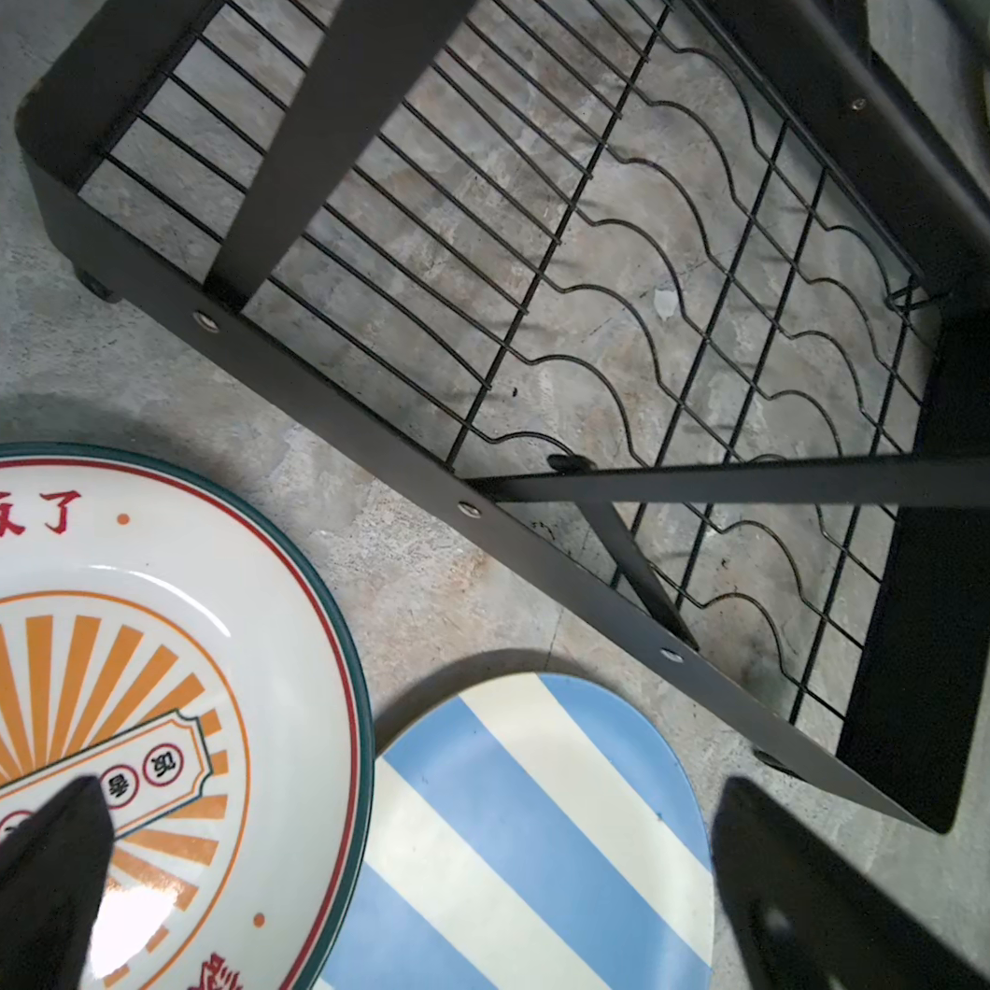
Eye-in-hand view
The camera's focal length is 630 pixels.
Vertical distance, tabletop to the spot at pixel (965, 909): 0 millimeters
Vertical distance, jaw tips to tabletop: 145 millimeters
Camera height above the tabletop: 235 millimeters
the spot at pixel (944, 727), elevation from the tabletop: 63 millimeters
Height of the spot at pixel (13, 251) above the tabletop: 0 millimeters
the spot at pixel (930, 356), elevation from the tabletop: 19 millimeters
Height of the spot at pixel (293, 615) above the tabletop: 18 millimeters
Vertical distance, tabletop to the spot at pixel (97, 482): 19 millimeters
